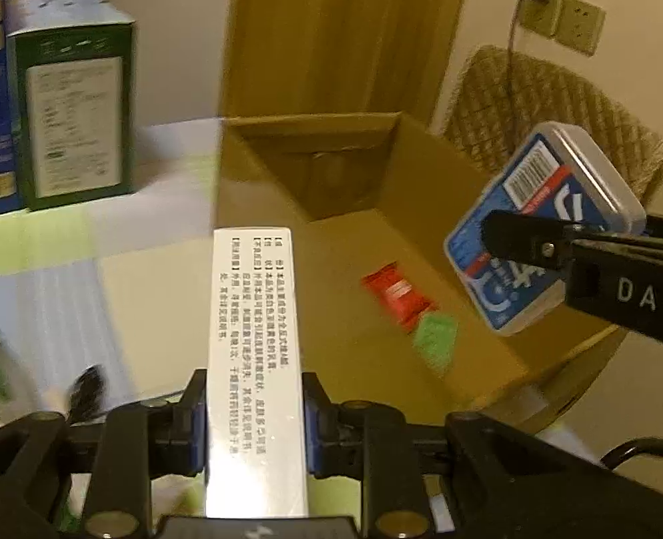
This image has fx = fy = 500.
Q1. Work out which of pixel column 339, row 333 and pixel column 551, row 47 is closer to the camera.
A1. pixel column 339, row 333

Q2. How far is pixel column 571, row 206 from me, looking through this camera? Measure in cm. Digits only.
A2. 16.2

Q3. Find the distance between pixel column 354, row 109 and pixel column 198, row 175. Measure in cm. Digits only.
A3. 42.1

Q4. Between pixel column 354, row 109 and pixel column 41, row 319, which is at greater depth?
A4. pixel column 354, row 109

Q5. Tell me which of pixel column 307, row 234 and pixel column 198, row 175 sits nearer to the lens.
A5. pixel column 307, row 234

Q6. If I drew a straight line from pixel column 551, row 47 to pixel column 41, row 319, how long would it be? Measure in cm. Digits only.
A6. 89.4

